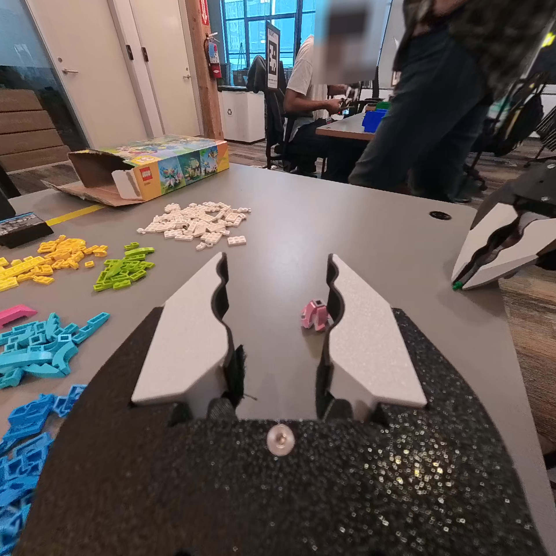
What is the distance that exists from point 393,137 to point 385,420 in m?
1.028

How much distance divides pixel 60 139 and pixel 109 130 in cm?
63.4

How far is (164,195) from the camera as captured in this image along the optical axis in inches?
17.94

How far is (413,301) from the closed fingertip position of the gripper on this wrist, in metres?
0.174

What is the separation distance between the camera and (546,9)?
2.027 ft

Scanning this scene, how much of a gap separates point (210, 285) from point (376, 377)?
7.3cm

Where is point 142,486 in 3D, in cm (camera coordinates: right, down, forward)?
(-2.5, 3.9, 4.3)

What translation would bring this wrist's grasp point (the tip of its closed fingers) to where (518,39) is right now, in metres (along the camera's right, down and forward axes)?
(0.677, -0.655, 0.504)

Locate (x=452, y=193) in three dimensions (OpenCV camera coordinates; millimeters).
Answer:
(757, -366, 1014)

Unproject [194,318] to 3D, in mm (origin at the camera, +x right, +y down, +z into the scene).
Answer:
(-31, 15, 86)

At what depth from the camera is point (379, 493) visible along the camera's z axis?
43mm

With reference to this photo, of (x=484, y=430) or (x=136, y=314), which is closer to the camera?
(x=484, y=430)

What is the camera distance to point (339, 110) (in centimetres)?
168.8

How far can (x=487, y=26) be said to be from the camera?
64.1 cm

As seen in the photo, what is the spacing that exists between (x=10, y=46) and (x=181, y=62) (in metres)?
2.244

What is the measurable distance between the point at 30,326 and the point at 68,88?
4.157 m

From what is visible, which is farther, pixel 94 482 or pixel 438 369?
pixel 438 369

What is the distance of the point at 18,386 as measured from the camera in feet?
0.554

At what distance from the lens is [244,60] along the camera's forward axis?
4843 mm

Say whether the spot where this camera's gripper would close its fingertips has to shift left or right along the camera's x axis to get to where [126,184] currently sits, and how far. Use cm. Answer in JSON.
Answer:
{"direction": "left", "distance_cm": 26.1}

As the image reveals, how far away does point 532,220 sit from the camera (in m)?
0.236

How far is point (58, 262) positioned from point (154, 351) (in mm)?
301

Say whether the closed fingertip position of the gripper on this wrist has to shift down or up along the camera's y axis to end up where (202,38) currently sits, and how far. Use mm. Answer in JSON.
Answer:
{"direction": "up", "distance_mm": 2700}

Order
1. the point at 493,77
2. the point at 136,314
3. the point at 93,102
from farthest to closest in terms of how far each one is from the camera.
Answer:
the point at 93,102
the point at 493,77
the point at 136,314

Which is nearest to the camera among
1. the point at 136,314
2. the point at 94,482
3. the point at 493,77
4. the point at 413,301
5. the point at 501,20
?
the point at 94,482

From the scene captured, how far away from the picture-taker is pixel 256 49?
185.33 inches

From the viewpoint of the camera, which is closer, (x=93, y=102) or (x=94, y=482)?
(x=94, y=482)
